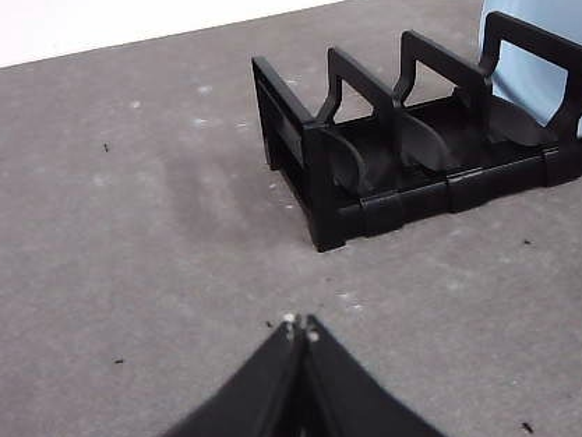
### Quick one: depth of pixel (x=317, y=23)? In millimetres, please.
Looking through the camera, pixel (x=317, y=23) is about 735 mm away.

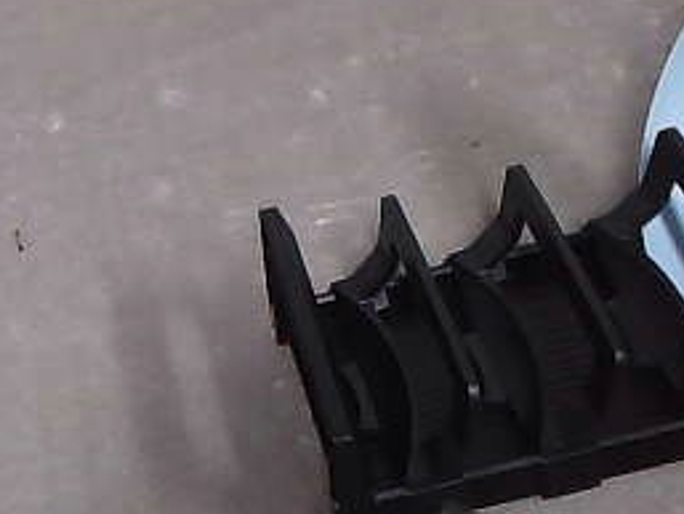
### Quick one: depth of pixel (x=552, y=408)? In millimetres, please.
Looking through the camera, pixel (x=552, y=408) is about 501 mm away.

